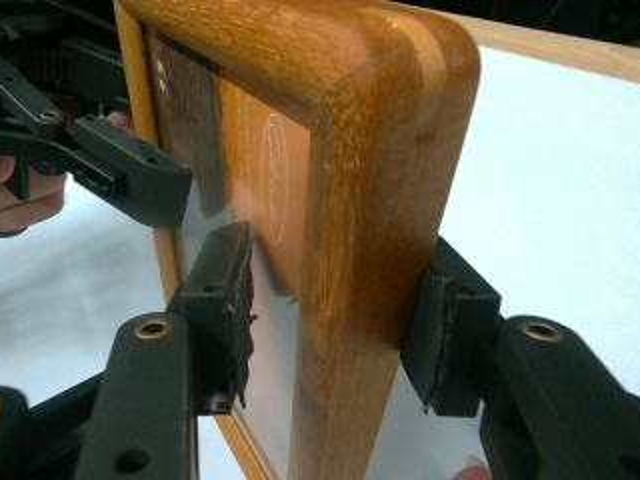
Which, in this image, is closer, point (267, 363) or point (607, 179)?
point (267, 363)

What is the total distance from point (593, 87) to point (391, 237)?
351 millimetres

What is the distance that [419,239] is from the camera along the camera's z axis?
75 millimetres

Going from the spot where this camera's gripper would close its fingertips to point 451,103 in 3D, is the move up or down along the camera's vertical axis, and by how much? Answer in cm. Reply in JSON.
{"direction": "up", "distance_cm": 2.6}

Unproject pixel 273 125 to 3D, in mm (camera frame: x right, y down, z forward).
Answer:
(-9, -21, 81)

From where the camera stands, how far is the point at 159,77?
5.47 inches

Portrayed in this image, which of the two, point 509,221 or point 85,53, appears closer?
point 85,53

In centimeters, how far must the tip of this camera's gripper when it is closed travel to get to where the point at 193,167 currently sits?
5.5

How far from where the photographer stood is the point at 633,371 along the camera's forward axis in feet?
0.628

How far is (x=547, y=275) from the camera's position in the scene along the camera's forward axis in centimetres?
23.0

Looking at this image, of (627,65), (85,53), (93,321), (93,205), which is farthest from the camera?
(627,65)

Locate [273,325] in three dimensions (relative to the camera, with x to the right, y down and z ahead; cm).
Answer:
(-1.2, 2.1, 10.5)

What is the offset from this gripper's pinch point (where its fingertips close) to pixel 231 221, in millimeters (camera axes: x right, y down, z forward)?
(-22, -12, 2)

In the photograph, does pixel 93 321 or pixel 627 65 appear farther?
pixel 627 65

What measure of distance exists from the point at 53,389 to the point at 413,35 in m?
0.251

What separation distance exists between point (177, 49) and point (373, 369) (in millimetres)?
94

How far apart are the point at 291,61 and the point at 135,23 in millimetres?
94

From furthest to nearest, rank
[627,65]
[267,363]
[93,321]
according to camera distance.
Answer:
[627,65] → [93,321] → [267,363]

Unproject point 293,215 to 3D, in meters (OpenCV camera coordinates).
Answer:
(-0.005, -0.005, 0.083)

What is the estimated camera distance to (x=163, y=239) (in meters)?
0.175

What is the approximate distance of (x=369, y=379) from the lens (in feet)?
0.284

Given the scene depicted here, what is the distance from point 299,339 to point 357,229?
0.026 m

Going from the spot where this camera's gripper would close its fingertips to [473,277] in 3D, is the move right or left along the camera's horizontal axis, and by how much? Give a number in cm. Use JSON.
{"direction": "right", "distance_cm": 2.9}

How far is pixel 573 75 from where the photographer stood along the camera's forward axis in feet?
1.176

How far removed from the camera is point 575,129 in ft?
1.015

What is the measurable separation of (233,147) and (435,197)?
48 millimetres

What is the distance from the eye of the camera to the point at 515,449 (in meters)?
0.069
